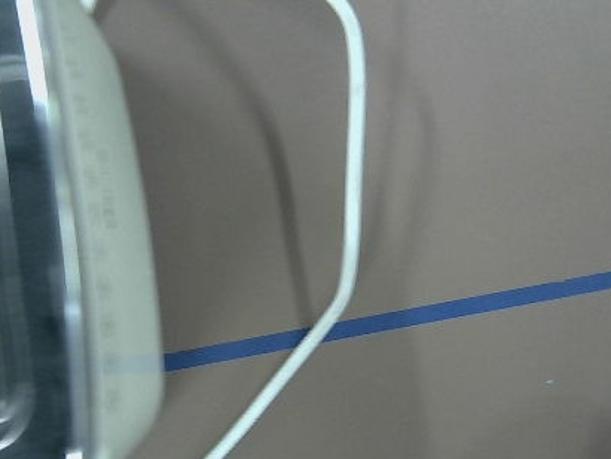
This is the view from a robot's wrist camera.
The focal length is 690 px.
Operator: For this image, determine the depth of the spot at (121, 51). (in meters)
Robot: about 0.402 m
Operator: Estimate the distance between the camera and the spot at (601, 259). (in meters)
Robot: about 0.406 m
Operator: What is the distance between the camera and the spot at (445, 443), in meters?
Robot: about 0.389 m
Operator: Find the distance between the spot at (408, 27) and the camera. (in meters)
Robot: about 0.414 m
